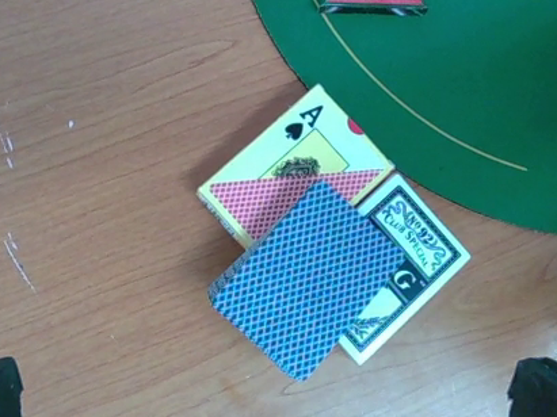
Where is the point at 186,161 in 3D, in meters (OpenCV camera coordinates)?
(-0.053, -0.027, 0.306)

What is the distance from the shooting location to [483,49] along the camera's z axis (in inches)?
13.32

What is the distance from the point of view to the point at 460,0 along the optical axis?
0.340 metres

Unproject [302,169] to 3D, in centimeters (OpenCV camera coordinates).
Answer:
(1.3, -2.1, 29.4)

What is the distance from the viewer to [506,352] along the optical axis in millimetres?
320

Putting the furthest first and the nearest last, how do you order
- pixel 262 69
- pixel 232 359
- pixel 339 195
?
pixel 262 69 > pixel 232 359 > pixel 339 195

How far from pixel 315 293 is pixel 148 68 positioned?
0.162m

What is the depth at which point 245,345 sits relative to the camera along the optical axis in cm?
29.9

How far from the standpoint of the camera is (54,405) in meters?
0.281

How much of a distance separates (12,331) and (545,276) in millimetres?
312

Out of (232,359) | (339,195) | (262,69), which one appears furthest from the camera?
(262,69)

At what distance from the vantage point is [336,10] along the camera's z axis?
324mm

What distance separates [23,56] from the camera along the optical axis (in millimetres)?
299

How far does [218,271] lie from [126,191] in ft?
0.228

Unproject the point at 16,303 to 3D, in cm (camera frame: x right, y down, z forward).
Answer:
(-14.3, 5.2, 28.4)

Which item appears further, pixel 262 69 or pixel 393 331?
pixel 262 69

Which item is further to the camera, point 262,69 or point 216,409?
point 262,69

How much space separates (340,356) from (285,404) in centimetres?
4.1

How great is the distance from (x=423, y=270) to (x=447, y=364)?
0.063 m

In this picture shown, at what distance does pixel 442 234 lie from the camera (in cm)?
30.1

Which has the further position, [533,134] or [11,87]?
[533,134]

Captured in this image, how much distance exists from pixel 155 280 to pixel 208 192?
0.194 feet

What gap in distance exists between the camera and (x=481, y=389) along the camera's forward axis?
1.035 feet
